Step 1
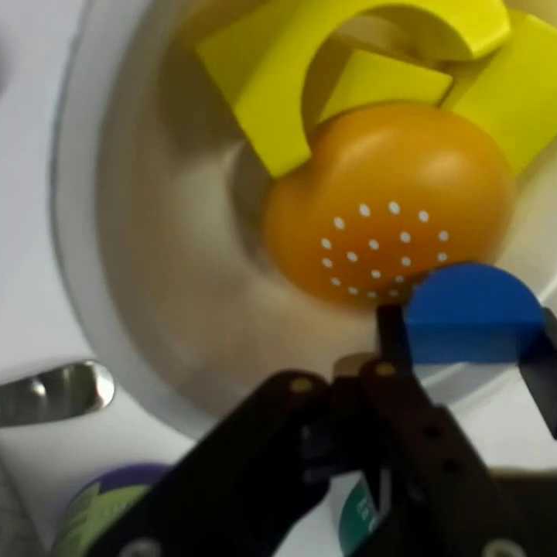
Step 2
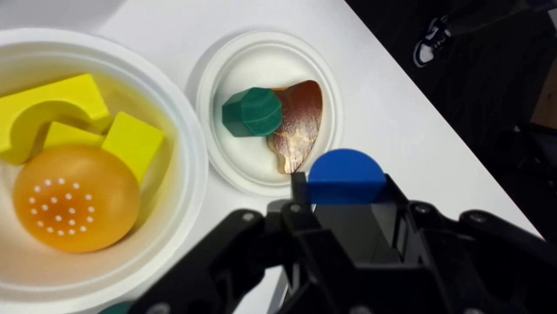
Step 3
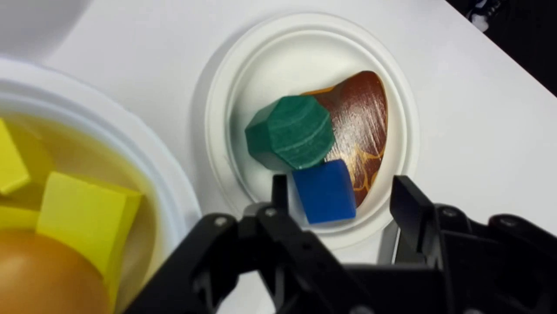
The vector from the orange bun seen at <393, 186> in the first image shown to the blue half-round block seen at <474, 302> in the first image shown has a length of 1.5 inches.
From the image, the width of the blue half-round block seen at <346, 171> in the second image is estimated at 1.5 inches.
